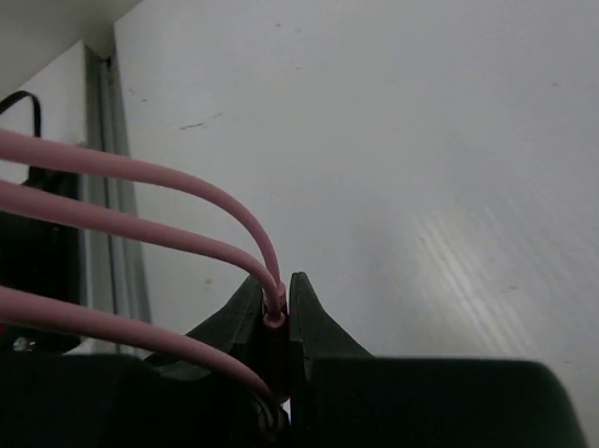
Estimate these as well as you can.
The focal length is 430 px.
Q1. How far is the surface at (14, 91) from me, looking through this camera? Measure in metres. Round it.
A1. 0.53

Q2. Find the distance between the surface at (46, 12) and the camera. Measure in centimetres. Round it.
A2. 48

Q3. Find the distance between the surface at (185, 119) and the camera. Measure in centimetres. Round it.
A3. 35

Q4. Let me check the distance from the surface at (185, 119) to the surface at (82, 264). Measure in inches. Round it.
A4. 5

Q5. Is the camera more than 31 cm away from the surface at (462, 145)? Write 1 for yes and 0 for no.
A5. 0

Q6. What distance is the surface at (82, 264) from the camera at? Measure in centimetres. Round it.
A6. 31

